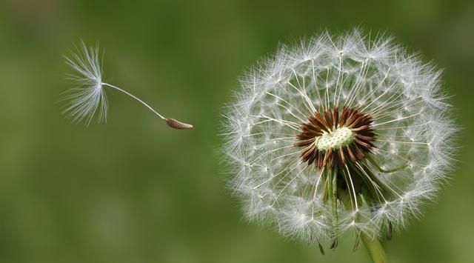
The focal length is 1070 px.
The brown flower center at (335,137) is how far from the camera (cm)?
16.1 cm
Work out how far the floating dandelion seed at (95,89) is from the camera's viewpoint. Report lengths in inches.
6.8 in
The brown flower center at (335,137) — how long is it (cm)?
1.2 cm
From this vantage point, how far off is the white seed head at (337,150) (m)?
0.160 m
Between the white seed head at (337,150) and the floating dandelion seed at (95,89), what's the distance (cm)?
4.1 cm
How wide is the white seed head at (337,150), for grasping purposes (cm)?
3.6 cm
